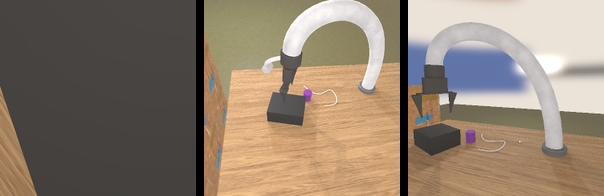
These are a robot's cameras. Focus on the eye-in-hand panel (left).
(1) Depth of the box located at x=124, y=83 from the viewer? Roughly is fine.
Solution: 0.16 metres.
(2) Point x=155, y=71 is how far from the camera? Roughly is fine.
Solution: 0.16 metres.
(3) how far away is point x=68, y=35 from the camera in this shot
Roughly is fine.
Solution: 0.16 metres.
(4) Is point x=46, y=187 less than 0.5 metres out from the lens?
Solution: Yes.
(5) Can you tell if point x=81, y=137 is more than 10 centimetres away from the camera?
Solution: Yes.
